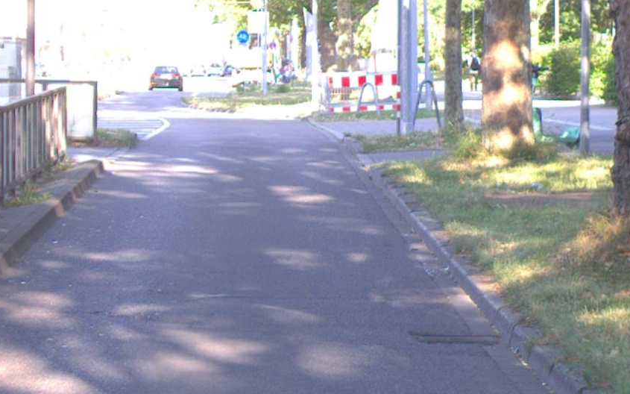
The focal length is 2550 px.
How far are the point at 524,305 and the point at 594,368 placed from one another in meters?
3.20

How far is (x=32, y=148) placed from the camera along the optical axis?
82.7 ft

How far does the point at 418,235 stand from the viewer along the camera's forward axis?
22.7 metres

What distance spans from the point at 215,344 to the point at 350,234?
8.17 m

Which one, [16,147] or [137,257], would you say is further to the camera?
[16,147]

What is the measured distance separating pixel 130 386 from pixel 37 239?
778 cm

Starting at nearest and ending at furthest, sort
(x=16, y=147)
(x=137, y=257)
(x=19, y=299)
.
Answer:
(x=19, y=299)
(x=137, y=257)
(x=16, y=147)

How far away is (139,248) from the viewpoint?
20.7m

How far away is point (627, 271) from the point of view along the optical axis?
16308 millimetres

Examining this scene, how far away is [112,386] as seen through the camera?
12.3 m

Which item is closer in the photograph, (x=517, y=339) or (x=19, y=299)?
(x=517, y=339)

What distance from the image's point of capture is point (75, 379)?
12.4 m

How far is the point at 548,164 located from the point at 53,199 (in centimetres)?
724

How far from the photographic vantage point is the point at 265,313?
1593 cm

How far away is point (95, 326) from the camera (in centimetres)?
1517

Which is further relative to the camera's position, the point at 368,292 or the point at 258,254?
the point at 258,254

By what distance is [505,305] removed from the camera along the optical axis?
1663cm

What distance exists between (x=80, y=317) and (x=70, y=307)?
47 centimetres

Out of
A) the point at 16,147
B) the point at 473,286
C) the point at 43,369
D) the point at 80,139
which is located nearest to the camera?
the point at 43,369

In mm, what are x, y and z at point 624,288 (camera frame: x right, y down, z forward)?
(1928, 566, 15991)

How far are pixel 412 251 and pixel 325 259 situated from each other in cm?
116

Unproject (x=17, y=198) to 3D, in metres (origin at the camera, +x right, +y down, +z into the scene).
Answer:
(-2.80, 0.02, 24.04)

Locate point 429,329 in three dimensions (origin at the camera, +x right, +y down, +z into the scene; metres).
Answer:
(0.69, 0.79, 15.49)
